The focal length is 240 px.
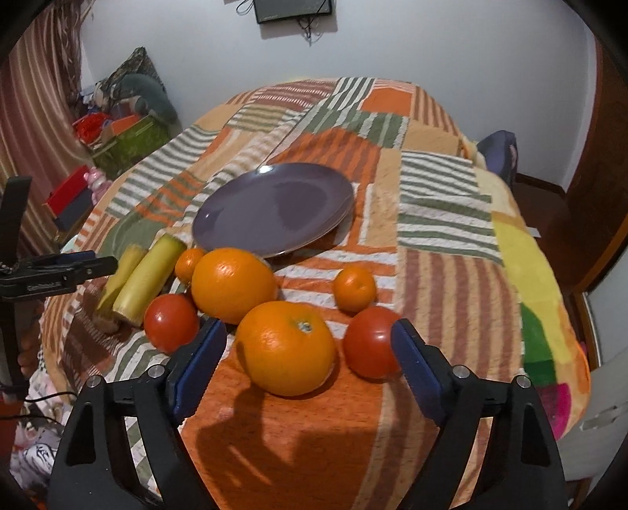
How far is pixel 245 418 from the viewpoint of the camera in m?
0.123

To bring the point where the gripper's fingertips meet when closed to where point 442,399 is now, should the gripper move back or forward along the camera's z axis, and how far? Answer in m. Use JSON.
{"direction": "back", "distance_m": 0.071}

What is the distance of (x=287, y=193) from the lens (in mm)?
301

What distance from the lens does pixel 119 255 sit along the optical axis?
0.873ft

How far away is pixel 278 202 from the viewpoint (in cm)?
29.3

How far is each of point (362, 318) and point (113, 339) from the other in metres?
0.233

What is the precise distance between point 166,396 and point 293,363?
74 mm

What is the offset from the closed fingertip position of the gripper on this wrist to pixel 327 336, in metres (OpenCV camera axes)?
(0.011, 0.009, 0.010)

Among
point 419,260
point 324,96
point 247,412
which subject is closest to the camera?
point 247,412

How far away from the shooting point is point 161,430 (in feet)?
0.142

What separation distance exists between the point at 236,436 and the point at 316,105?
596mm

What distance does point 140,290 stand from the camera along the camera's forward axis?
195 mm

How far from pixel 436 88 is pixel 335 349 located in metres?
1.483

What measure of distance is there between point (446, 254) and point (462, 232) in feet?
0.175

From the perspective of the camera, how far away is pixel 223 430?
0.382 ft

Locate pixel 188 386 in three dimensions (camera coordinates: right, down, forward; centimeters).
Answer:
(-4.0, 4.3, 6.8)

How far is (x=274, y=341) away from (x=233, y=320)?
0.052m

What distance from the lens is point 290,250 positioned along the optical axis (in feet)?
0.684

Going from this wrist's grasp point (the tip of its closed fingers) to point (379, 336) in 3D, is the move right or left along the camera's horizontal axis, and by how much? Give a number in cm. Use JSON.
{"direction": "right", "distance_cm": 4.2}

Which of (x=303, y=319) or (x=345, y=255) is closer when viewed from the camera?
(x=303, y=319)

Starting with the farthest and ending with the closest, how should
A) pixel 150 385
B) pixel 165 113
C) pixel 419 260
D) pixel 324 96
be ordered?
pixel 165 113, pixel 324 96, pixel 419 260, pixel 150 385

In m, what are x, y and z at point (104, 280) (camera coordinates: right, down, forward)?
(-0.270, 0.027, 0.239)

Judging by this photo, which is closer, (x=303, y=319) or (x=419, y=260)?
(x=303, y=319)

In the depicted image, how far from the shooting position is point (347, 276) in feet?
0.594

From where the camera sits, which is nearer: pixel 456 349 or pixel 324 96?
pixel 456 349

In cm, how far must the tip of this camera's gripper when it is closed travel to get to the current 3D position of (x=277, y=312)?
2.2

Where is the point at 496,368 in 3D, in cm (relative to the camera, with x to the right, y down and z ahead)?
(15.3, 8.7, 13.6)
